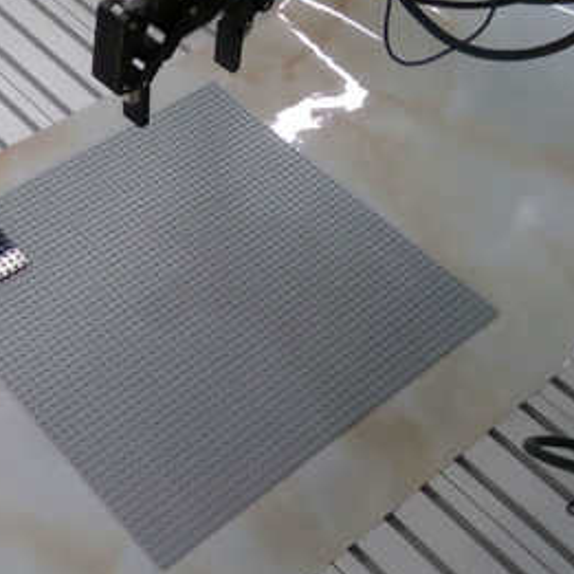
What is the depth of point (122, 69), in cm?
66.0
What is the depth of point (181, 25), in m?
0.67
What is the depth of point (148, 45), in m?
0.67
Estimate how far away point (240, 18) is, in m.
0.72
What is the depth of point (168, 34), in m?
0.67
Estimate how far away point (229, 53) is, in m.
0.75
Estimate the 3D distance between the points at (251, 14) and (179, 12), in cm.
8.3
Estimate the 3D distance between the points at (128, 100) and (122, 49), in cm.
5.7
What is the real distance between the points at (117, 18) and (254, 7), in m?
0.14
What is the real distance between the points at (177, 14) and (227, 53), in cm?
9.9
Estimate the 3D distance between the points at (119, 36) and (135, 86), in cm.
5.5
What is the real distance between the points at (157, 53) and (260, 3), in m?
0.10
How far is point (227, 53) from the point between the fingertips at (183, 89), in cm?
4.4
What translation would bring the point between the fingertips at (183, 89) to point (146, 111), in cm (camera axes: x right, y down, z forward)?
-2.7, 2.2, -3.4
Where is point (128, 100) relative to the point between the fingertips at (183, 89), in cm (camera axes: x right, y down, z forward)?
-3.9, 1.6, -4.4
